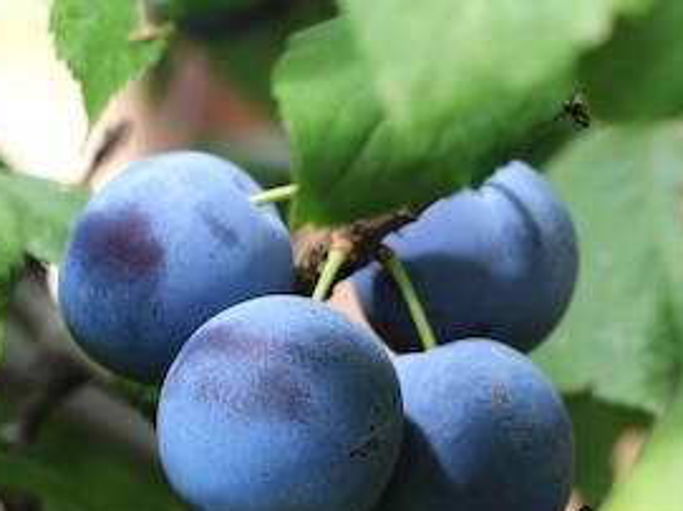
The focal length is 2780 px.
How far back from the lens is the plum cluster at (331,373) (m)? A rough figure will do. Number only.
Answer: 0.38
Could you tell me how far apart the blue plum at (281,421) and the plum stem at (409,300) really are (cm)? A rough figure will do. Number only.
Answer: 5
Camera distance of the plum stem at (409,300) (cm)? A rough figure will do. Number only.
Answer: 42
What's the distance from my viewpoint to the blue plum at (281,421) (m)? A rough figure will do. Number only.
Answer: 0.38
